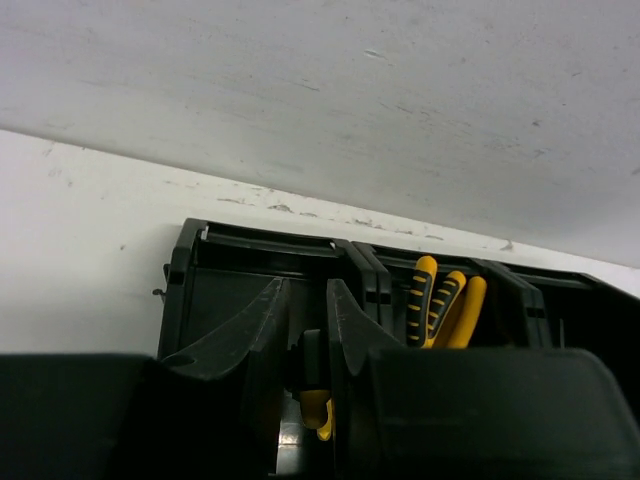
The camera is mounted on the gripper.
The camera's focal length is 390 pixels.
Input: How much extra depth does the point at (6, 208) have over the point at (489, 370)?
Output: ~0.224 metres
Input: i need the depth for the point at (577, 390)
Output: ~0.032 metres
Input: Does the point at (491, 124) fall at a range of less than 0.6 metres from the camera? Return a boolean.
Output: True
Input: Camera-to-point at (321, 226) range?
Output: ~0.325 metres
Input: the depth at the point at (174, 80)?
Output: ~0.225 metres
